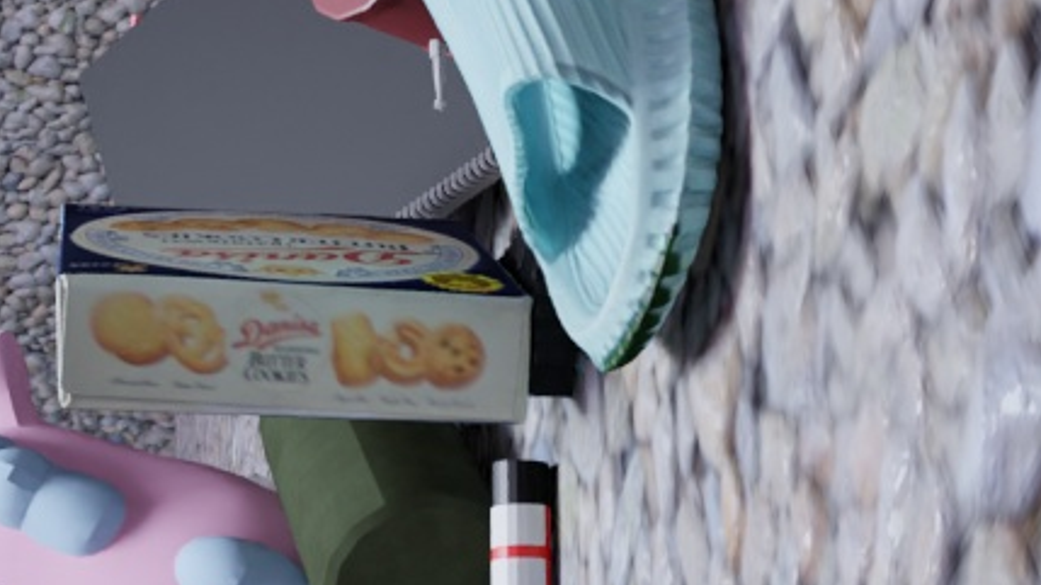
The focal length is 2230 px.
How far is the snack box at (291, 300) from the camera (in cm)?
72.7
